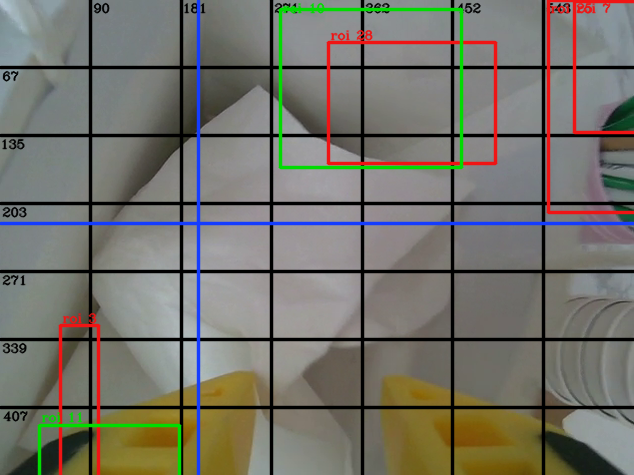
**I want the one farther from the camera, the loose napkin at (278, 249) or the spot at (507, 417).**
The loose napkin at (278, 249).

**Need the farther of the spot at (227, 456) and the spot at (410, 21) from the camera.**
The spot at (410, 21).

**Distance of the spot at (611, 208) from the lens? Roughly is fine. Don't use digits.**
Ten inches.

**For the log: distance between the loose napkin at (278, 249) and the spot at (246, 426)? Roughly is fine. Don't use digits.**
Two inches.

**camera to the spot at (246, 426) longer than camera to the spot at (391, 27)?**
No.

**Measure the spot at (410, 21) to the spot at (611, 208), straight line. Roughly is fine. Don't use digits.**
Eight inches.

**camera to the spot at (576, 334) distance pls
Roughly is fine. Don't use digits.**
Eleven inches.

